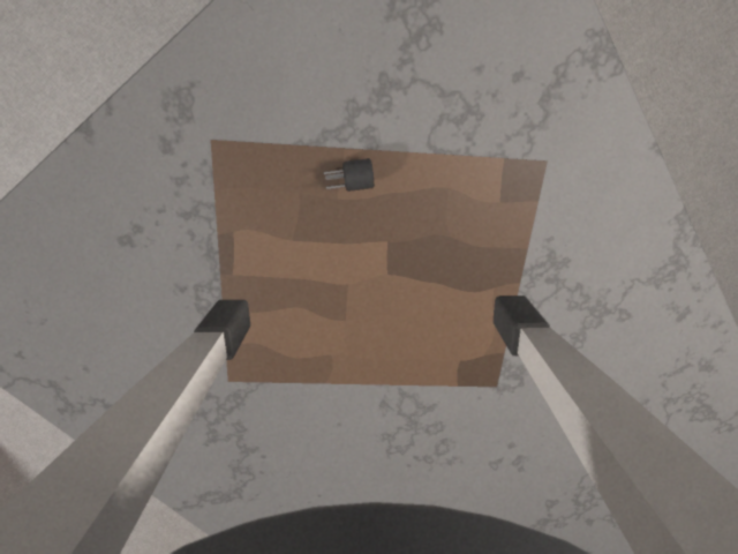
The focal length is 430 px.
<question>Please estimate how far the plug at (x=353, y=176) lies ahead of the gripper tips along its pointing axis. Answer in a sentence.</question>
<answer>Along the gripper's pointing direction, the plug at (x=353, y=176) lies ahead of the fingertips by 24.7 cm.</answer>
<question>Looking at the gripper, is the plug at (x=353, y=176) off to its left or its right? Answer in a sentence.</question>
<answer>To line up with the plug at (x=353, y=176), the gripper must shift left.</answer>
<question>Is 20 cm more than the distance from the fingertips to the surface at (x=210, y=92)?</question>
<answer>no</answer>
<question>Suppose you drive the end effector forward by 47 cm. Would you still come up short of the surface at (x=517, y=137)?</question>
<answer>no</answer>
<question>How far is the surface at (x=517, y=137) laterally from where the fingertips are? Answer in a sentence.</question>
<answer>Seen from the wrist camera, the surface at (x=517, y=137) is offset from the fingertips by 13.4 cm right.</answer>
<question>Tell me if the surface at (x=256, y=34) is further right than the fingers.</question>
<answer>no</answer>
